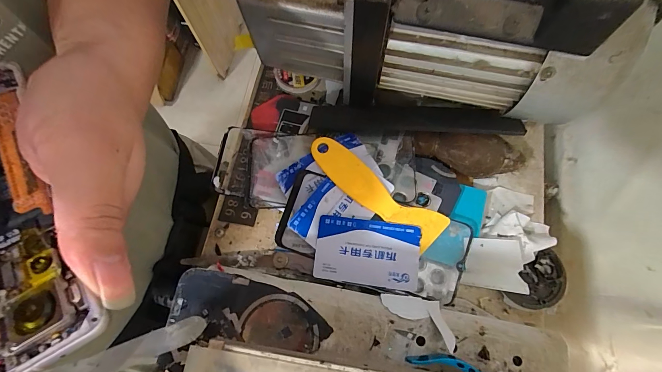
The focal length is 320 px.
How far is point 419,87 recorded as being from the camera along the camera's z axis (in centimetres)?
26.2

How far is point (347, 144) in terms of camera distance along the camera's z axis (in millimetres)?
295

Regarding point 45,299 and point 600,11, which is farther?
point 600,11

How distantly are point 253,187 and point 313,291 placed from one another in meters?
0.137

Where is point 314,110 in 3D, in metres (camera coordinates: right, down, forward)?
(-0.016, -0.073, 0.309)

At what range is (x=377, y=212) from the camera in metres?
0.275

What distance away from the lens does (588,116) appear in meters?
0.352

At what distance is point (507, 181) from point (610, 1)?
169 millimetres

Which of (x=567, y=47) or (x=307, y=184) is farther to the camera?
(x=307, y=184)

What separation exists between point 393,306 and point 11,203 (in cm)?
20.4

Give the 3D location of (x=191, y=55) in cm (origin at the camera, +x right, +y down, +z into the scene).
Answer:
(-67.1, -63.0, 155.0)

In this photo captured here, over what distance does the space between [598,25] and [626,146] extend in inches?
7.13

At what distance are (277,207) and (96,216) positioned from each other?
180 mm

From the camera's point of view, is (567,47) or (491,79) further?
(491,79)

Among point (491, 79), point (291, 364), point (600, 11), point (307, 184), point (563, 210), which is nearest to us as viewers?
point (291, 364)

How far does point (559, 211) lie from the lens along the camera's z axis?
36.7 cm

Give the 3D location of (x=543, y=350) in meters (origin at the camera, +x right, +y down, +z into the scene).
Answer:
(0.131, 0.102, 0.198)

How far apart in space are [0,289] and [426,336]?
20.9 centimetres

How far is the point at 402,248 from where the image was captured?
0.267m

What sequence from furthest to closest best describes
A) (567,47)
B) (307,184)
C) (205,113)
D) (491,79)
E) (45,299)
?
1. (205,113)
2. (307,184)
3. (491,79)
4. (567,47)
5. (45,299)

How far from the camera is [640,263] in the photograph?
0.866ft

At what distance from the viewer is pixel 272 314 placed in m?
0.207

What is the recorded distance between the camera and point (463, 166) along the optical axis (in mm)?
290
